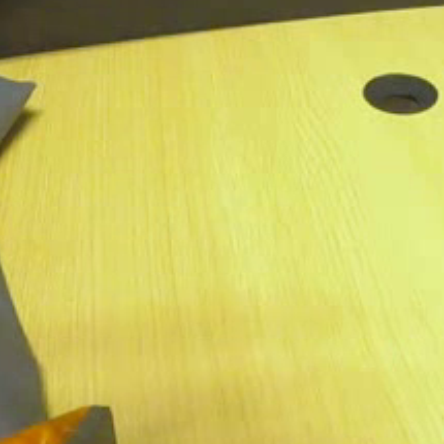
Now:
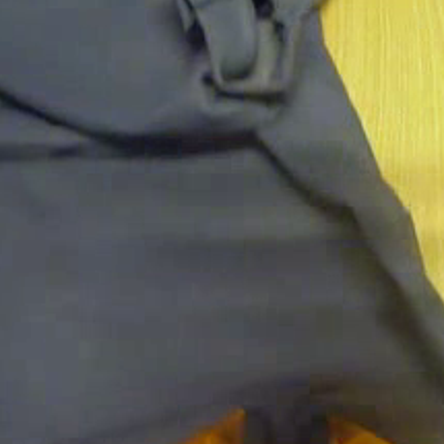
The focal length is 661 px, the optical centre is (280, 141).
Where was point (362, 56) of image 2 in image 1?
[17, 214]
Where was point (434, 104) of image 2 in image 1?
[73, 253]
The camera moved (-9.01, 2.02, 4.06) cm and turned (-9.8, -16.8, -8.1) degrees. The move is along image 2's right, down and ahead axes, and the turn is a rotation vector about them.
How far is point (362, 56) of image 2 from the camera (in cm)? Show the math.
Same point in image 1: (17, 214)
Lens distortion: too large to triangulate
Depth by eye ~ 36.2 cm
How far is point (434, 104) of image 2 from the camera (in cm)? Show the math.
Same point in image 1: (73, 253)
Lens distortion: too large to triangulate
Depth by eye ~ 32.8 cm
